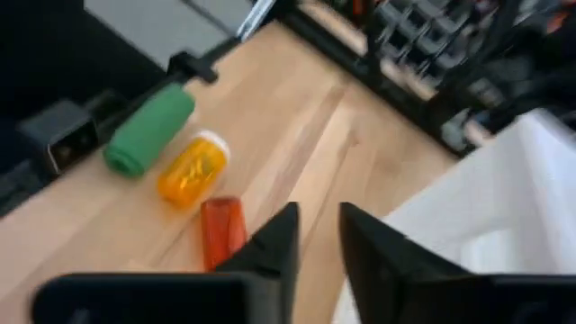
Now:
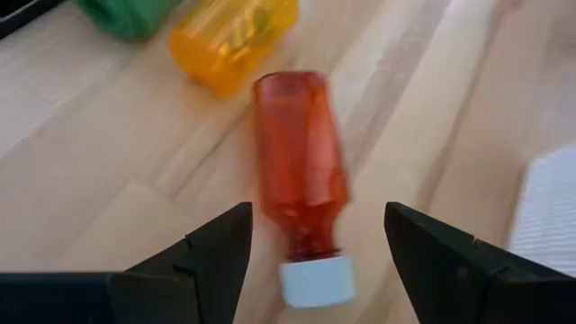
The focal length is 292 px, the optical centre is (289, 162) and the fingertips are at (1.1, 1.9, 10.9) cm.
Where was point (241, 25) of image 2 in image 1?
[195, 170]
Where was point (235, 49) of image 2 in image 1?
[191, 182]
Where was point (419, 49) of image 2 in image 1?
[297, 172]
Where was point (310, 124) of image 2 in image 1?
[230, 228]
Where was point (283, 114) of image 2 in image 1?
[216, 223]
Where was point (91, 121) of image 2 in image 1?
[106, 226]
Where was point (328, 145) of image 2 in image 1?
[240, 238]
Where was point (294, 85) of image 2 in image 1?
[222, 207]
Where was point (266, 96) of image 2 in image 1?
[208, 212]
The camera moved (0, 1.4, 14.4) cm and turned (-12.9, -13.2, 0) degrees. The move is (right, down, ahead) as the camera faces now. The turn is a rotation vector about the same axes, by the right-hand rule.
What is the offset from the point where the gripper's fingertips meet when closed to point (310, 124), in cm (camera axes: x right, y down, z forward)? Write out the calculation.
Same point in image 1: (230, 228)
Lens distortion: small
With the camera's turn undone = (230, 228) rotated by (12.9, 13.2, 0) degrees = (299, 160)
Disparity in y = 160 − 124 = 36 px
Pixels from centre = 160 − 162 = -2 px
Depth = (focal length × move down − pixels from centre × move ahead) / disparity = (292 × 1.4 − (-2) × 14.4) / 36 = (408.8 − (-28.8)) / 36 = 437.6 / 36 = 12.2 cm
Right of the camera = (x − centre x) × depth / focal length = (310 − 289) × 12.2 / 292 = 0.9 cm
Down from the camera = (y − centre y) × depth / focal length = (124 − 162) × 12.2 / 292 = -1.6 cm
From the fingertips = (right, down, depth) − fingertips = (0.9, -1.6, 12.2) − (1.1, 1.9, 10.9) = (-0.2, -3.5, 1.3) cm
Between the fingers? no
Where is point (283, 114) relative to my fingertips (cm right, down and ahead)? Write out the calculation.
Same point in image 1: (216, 223)
Lens distortion: small
With the camera's turn undone = (216, 223) rotated by (12.9, 13.2, 0) degrees = (286, 155)
Disparity in y = 155 − 114 = 41 px
Pixels from centre = 155 − 162 = -7 px
Depth = (focal length × move down − pixels from centre × move ahead) / disparity = (292 × 1.4 − (-7) × 14.4) / 41 = (408.8 − (-100.8)) / 41 = 509.6 / 41 = 12.4 cm
Right of the camera = (x − centre x) × depth / focal length = (283 − 289) × 12.4 / 292 = -0.3 cm
Down from the camera = (y − centre y) × depth / focal length = (114 − 162) × 12.4 / 292 = -2.0 cm
From the fingertips = (right, down, depth) − fingertips = (-0.3, -2.0, 12.4) − (1.1, 1.9, 10.9) = (-1.4, -3.9, 1.5) cm
Between the fingers? no
